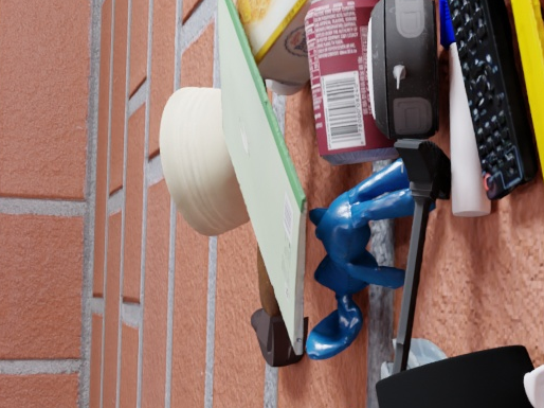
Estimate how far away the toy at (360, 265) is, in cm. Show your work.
Opposite edges: (400, 159), (309, 358)
Real size ≈ 15.7 cm
Size in pixels = sqrt((400 - 309)^2 + (358 - 159)^2) = 219 px
Focal length ≈ 970 px
Depth = focal length * real size / size in pixels = 970 * 15.7 / 219 = 69.5 cm
